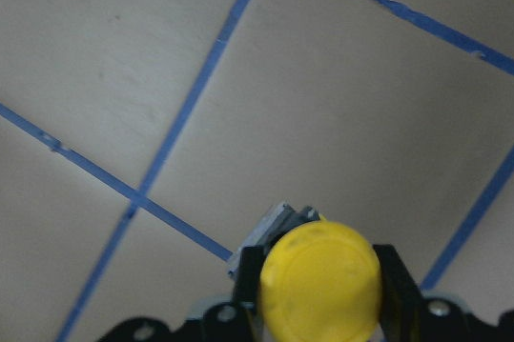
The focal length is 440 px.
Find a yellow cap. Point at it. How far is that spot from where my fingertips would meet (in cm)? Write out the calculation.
Where the fingertips would meet: at (318, 274), depth ≈ 16.0 cm
Yellow cap: at (319, 277), depth ≈ 13.4 cm
Forward = object depth - fingertip depth = 13.4 - 16.0 = -2.6 cm
Right of the fingertips ≈ -0.1 cm
Down from the fingertips ≈ -0.8 cm
Total distance = sqrt(forward^2 + right^2 + down^2) = sqrt((-2.6)^2 + (-0.1)^2 + (-0.8)^2) = 2.7 cm
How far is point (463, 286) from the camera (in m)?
0.345
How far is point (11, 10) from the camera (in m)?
0.406
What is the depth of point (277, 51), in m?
0.359
